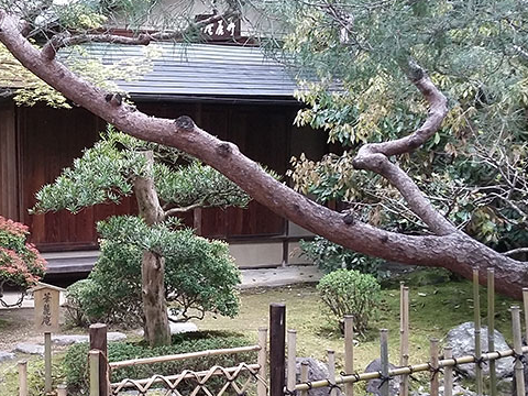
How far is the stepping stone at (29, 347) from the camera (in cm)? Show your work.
Opposite edges: (14, 345), (43, 351)
True span ≈ 28.8 cm
Apparent span = sqrt((43 - 14)^2 + (351 - 345)^2) = 30 px
Focal length ≈ 770 px
Depth = focal length * true span / apparent span = 770 * 28.8 / 30 = 739.2 cm
